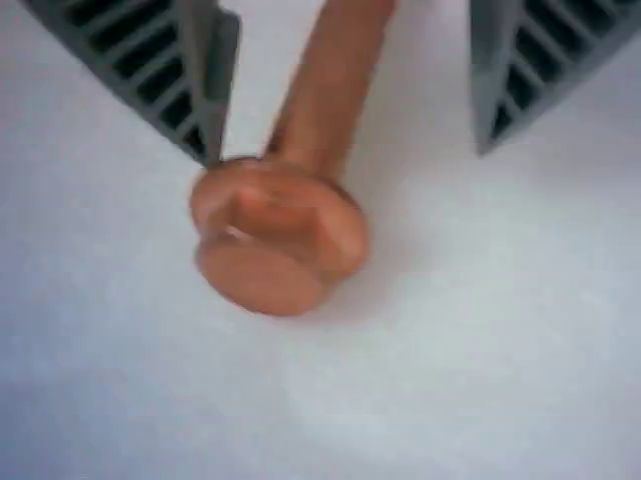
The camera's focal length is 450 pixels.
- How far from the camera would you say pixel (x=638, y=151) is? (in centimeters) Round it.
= 14
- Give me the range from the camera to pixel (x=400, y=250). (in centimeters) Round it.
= 15
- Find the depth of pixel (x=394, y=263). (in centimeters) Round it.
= 16
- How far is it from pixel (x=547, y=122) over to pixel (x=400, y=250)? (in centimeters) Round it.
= 6
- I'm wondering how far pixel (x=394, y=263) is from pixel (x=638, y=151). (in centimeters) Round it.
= 8
